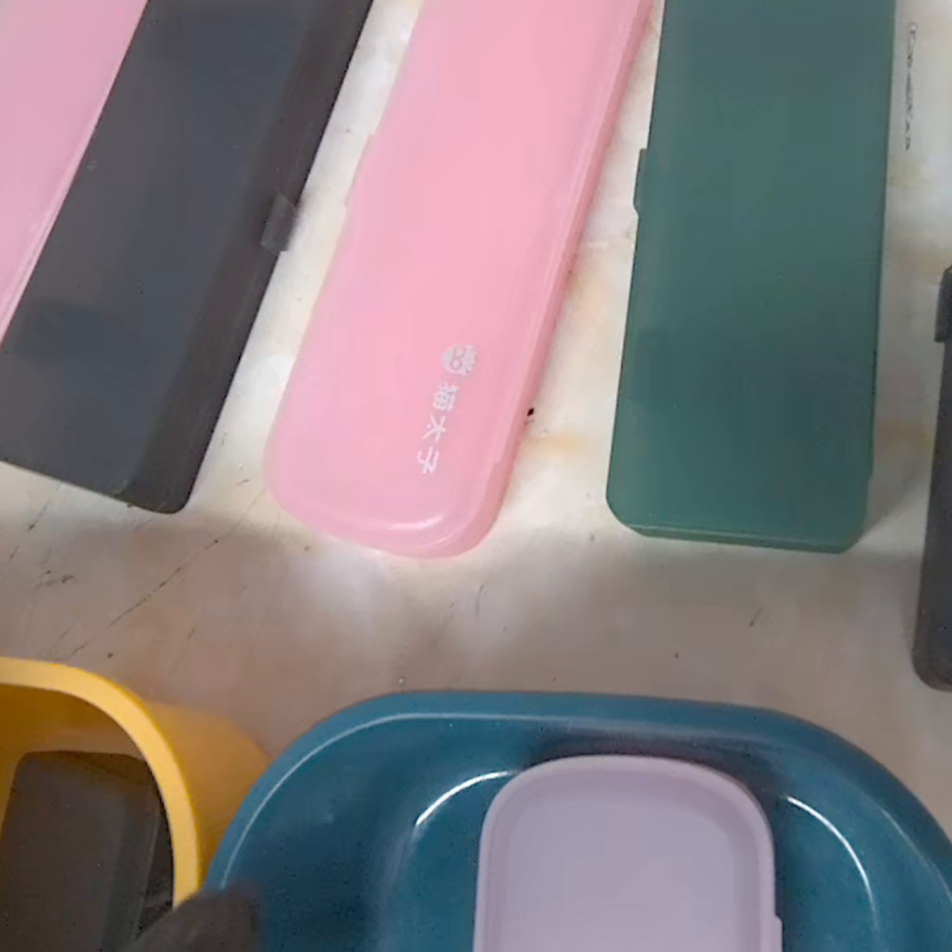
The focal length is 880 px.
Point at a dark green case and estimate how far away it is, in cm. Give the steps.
Location: (750, 335)
Opposite edges: (636, 185), (883, 209)
Size in the image = √((883 - 636)² + (209 - 185)²) = 248 px
Actual size ≈ 7.3 cm
Distance from the camera = focal length × actual size / size in the image = 880 × 7.3 / 248 = 25.9 cm
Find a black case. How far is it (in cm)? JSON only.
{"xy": [102, 390], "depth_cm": 29.1}
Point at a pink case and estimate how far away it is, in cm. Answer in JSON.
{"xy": [417, 367], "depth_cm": 27.6}
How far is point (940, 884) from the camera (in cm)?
16.7
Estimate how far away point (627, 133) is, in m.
0.302
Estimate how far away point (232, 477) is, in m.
0.300
